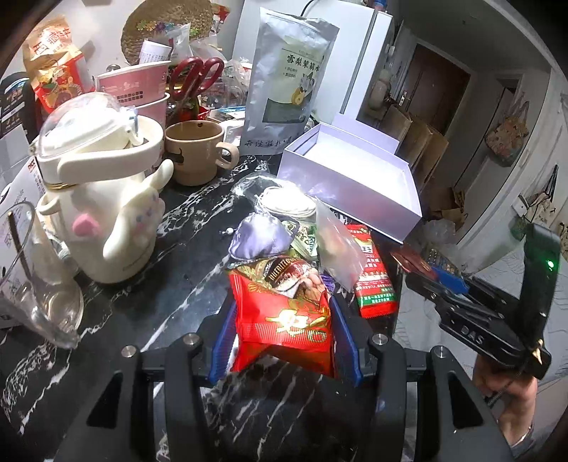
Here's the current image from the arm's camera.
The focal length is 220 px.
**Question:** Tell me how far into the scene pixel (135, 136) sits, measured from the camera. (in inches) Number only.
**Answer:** 4.5

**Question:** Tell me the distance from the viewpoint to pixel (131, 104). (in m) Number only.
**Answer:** 0.145

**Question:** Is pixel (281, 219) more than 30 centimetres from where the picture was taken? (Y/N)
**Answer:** N

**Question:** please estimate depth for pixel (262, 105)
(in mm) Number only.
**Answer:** 303

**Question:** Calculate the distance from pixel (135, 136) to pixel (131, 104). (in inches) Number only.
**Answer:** 3.3

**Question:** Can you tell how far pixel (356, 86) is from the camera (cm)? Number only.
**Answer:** 51.1

